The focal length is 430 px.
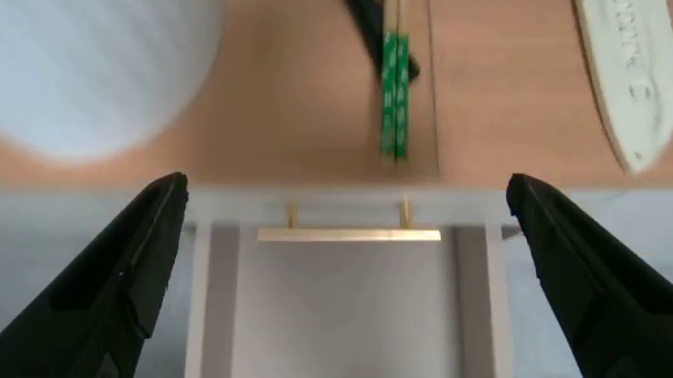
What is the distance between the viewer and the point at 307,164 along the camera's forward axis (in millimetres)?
222

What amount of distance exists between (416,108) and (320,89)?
5.4 centimetres

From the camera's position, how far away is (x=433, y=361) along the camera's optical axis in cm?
55.3

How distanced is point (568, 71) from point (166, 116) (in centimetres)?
22.1

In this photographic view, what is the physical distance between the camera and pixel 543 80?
235mm

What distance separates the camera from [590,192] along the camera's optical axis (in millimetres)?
224

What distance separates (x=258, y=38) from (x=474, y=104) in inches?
5.01

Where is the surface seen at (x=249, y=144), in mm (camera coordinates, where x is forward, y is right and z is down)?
(226, -46, -24)

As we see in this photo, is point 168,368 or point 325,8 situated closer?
point 325,8

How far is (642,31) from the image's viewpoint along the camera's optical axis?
0.232m

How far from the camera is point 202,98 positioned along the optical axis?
0.772 ft

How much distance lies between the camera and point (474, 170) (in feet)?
0.727

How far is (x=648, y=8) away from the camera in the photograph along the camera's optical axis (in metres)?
0.235

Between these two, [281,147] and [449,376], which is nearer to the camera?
[281,147]

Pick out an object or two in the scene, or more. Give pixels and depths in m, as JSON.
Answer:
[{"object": "white utensil", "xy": [628, 51], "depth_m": 0.230}]

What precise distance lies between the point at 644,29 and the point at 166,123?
26.1 cm

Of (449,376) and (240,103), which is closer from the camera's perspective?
(240,103)

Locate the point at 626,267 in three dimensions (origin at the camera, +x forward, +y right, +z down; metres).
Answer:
(0.089, 0.059, 0.016)
